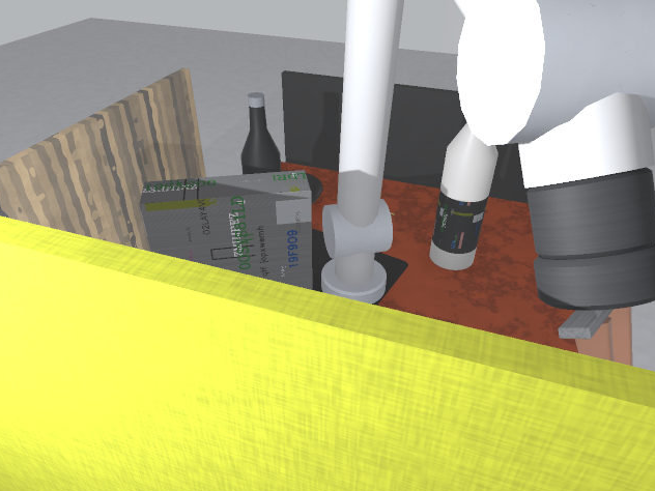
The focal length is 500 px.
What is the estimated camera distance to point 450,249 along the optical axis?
96.4 cm

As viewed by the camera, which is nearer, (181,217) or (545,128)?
(545,128)

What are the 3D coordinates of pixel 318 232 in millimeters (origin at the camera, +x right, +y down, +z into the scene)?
(-19, -28, 1092)

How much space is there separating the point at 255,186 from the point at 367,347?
41.2 centimetres

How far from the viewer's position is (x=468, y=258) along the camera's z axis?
3.219ft

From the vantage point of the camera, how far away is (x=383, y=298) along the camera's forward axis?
919mm

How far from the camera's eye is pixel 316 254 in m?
1.028

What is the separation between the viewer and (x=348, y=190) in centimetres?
78.2

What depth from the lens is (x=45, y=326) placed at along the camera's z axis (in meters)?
0.310

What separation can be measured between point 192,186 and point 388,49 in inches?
11.81

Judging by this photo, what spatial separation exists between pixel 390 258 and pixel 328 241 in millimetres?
196

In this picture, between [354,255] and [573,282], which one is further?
[354,255]

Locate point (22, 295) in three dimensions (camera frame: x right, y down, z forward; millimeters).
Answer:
(-181, 30, 298)

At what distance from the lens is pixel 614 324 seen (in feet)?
1.091

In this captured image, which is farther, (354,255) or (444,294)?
(444,294)

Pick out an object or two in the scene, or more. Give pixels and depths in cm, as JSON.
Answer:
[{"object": "bottle", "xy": [462, 200], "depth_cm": 89.9}]

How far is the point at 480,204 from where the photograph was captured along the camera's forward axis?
908 millimetres

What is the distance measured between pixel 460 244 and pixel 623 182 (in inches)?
27.06
